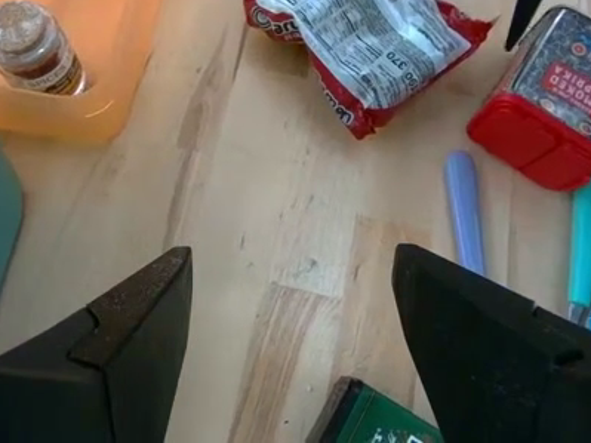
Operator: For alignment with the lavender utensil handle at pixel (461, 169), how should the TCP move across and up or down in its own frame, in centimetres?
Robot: right 11.3 cm / down 3.4 cm
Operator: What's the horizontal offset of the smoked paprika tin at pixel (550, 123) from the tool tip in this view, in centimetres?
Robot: right 14.4 cm
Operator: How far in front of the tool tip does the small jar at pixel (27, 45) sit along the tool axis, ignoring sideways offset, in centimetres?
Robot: roughly 15.0 cm
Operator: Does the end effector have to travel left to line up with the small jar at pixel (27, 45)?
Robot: yes
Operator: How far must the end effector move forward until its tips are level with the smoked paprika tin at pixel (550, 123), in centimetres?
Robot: roughly 14.5 cm
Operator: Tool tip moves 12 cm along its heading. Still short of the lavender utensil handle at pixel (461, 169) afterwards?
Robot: yes
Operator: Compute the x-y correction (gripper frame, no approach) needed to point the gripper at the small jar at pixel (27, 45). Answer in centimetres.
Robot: left 12.2 cm / up 3.8 cm
